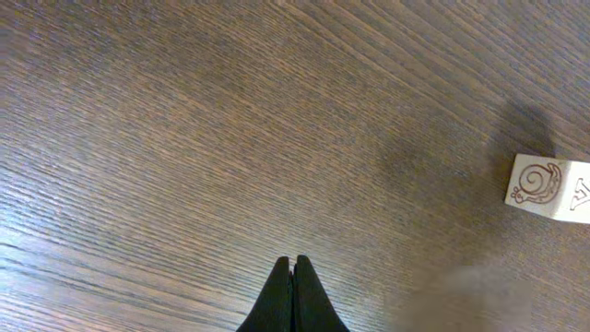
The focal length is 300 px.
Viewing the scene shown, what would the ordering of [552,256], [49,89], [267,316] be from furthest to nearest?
[552,256]
[49,89]
[267,316]

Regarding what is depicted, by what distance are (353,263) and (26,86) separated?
6.98 inches

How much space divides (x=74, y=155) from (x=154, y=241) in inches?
2.11

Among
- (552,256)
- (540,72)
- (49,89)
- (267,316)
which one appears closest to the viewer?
(267,316)

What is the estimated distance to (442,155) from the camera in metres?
0.17

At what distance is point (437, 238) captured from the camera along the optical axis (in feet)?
0.57

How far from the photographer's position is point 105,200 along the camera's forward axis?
0.460ft

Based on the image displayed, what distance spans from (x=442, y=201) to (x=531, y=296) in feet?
0.32

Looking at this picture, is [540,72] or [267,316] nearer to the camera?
[267,316]

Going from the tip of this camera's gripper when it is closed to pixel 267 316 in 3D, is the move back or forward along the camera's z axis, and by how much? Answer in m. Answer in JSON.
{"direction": "back", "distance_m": 0.034}

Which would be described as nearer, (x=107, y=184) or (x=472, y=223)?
(x=107, y=184)

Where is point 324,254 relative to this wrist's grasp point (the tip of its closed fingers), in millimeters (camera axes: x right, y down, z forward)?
(16, 15, 68)

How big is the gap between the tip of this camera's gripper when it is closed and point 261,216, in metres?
0.06

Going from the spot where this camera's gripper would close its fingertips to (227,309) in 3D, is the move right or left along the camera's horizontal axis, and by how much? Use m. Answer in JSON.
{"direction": "left", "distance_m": 0.036}

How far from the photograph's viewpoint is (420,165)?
6.48 inches

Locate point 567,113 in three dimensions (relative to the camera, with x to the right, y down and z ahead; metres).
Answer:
(0.161, -0.031, 0.175)

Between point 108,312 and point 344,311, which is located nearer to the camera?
point 108,312

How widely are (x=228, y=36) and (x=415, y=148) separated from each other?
112 mm

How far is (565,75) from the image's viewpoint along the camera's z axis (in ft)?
0.56

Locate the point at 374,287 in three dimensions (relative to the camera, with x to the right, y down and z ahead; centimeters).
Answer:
(4.5, 7.0, 17.2)

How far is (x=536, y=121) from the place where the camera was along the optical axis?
0.17m

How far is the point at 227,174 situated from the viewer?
5.82 inches

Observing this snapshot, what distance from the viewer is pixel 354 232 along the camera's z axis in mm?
164

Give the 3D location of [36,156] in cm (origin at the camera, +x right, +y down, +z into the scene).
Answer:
(-11.6, -0.5, 13.3)

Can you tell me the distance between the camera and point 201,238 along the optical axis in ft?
0.49

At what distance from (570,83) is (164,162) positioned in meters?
0.23

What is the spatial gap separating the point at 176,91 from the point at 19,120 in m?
0.07
